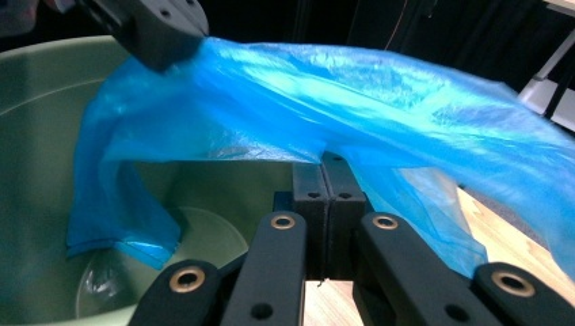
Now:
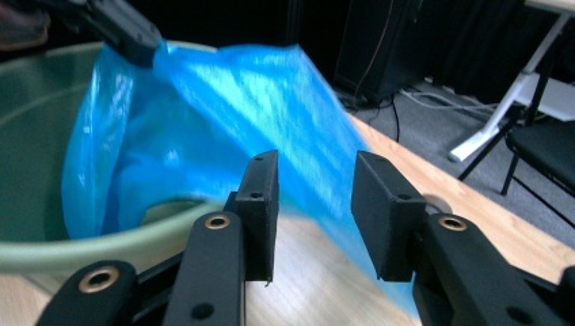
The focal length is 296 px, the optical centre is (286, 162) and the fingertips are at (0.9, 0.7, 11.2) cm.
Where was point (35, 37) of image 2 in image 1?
[17, 22]
